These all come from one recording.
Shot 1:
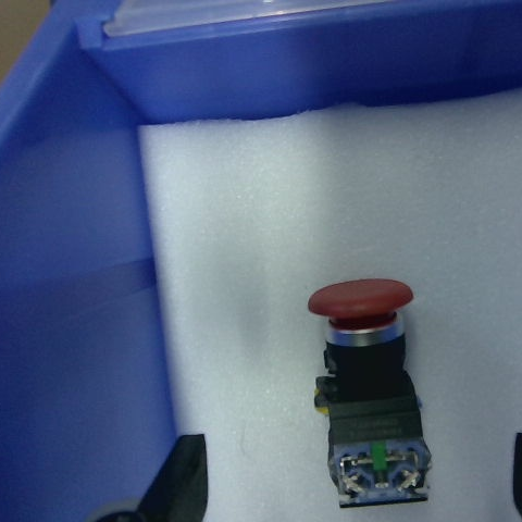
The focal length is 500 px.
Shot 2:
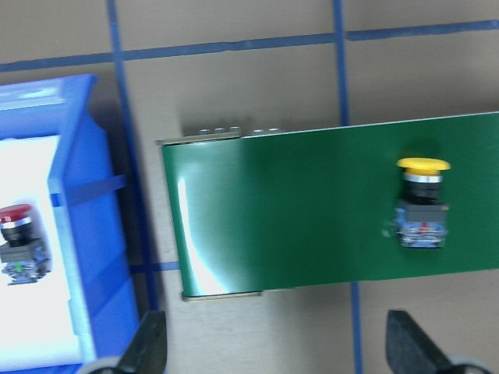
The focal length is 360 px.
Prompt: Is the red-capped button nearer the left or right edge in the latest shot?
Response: Left

